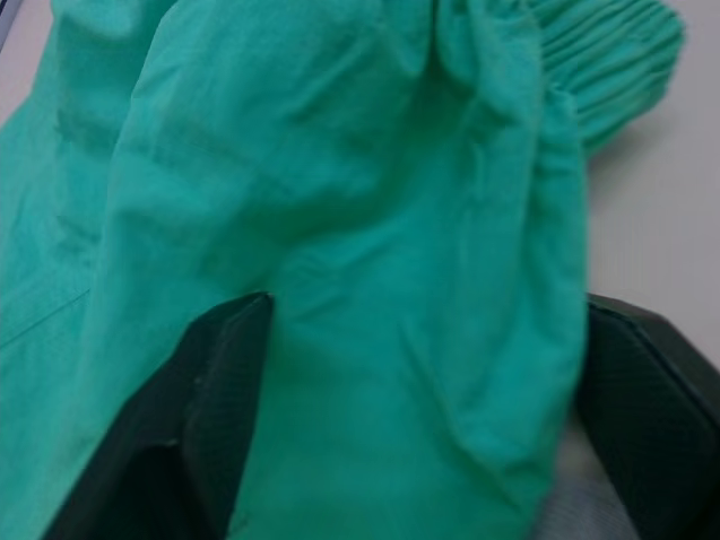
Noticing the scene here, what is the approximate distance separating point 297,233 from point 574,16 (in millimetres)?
69

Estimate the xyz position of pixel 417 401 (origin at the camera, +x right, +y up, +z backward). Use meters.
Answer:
(0.012, -0.027, -0.091)

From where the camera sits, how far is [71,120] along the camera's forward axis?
136mm

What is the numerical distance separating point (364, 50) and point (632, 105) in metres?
0.052

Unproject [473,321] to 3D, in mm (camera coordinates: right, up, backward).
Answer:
(21, -10, -83)

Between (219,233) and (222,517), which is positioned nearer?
(222,517)

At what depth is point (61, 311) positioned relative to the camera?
0.436ft

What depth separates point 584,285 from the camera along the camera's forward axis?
0.078m

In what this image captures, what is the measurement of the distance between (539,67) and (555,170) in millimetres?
19

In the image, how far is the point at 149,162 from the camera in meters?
0.096

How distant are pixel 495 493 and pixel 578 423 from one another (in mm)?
20

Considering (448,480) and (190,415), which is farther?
(448,480)

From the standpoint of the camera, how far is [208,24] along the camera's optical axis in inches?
3.70

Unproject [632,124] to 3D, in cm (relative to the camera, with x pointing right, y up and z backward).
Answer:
(5.9, 3.1, -9.5)

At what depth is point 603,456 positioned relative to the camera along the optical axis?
0.075m

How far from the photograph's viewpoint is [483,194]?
0.083 m

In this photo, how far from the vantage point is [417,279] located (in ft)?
0.319

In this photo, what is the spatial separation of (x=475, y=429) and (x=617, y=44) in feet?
0.247

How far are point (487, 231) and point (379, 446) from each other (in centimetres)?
4.9

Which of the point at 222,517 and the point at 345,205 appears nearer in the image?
the point at 222,517

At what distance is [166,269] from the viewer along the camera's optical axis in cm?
9.5
